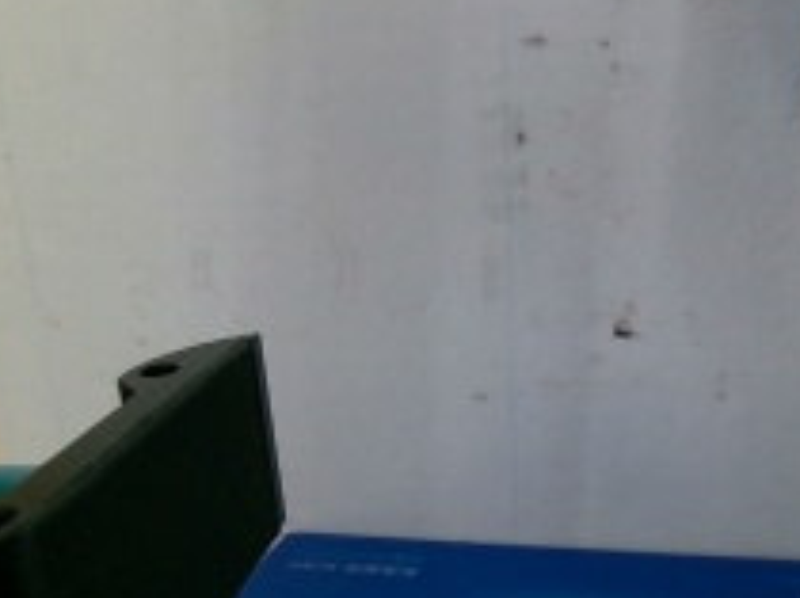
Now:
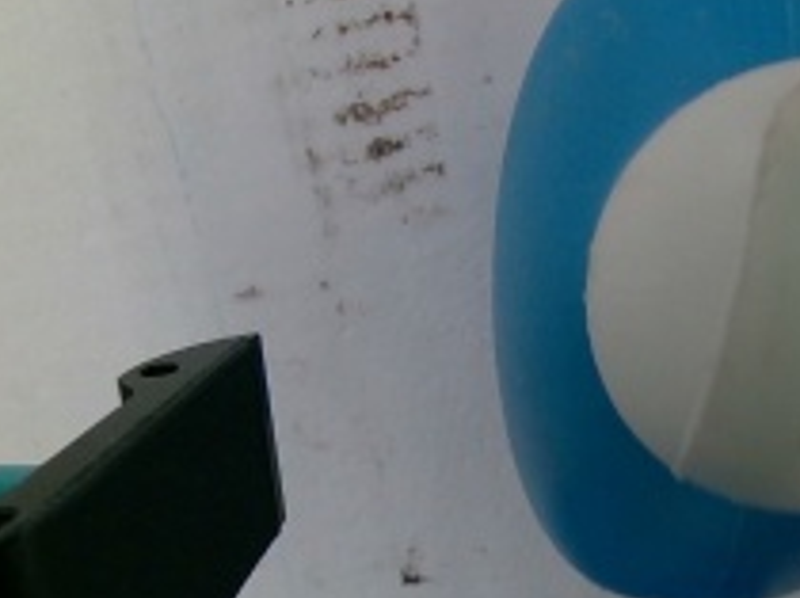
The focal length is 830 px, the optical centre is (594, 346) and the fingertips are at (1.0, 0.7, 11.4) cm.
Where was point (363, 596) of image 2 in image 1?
[576, 341]
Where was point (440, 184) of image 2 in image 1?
out of view
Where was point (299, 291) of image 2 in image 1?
[580, 45]
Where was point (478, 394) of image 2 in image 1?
[720, 167]
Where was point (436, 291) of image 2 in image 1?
[703, 65]
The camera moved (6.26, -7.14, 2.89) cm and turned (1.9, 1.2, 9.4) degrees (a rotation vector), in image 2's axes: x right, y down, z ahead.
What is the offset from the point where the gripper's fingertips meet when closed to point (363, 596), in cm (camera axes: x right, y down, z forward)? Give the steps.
Match in image 1: (576, 341)
Lens distortion: small
Without the rotation = (576, 341) rotated by (-1.9, -1.2, -9.4) degrees = (560, 373)
Shift in y = 373 − 596 = -223 px
Pixels from centre = 373 − 346 = 27 px
Depth = (focal length × move down − pixels from centre × move ahead) ÷ shift = (830 × (-7.14) − 27 × 2.89) ÷ (-223) = (-5926.2 − 78.03) ÷ (-223) = -6004.23 ÷ (-223) = 26.9 cm
Right of the camera = (x − centre x) × depth ÷ focal length = (363 − 594) × 26.9 ÷ 830 = -7.5 cm
Down from the camera = (y − centre y) × depth ÷ focal length = (596 − 346) × 26.9 ÷ 830 = 8.1 cm
From the fingertips = (right, down, depth) − fingertips = (-7.5, 8.1, 26.9) − (1.0, 0.7, 11.4) = (-8.5, 7.4, 15.5) cm
Is that point where the fingertips would close? no
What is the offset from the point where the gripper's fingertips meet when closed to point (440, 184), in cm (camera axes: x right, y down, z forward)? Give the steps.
Match in image 1: out of view, so can't triangulate
Estimated depth ≈ 24.1 cm
Right of the camera = (x − centre x) × depth ÷ focal length = (440 − 594) × 24.1 ÷ 830 = -4.5 cm
Down from the camera = (y − centre y) × depth ÷ focal length = (184 − 346) × 24.1 ÷ 830 = -4.7 cm
From the fingertips = (right, down, depth) − fingertips = (-4.5, -4.7, 24.1) − (1.0, 0.7, 11.4) = (-5.5, -5.4, 12.7) cm
Is that point where the fingertips would close? no
